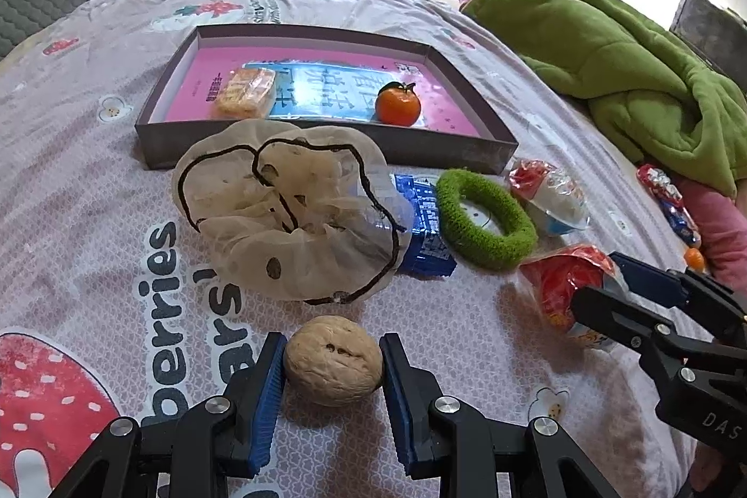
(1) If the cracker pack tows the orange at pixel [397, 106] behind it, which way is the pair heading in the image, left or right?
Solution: left
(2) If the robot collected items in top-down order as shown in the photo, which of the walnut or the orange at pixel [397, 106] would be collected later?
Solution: the walnut
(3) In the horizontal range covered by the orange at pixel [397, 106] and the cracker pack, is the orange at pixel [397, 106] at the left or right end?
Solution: right
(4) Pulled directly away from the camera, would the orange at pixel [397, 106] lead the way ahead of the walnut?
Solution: yes
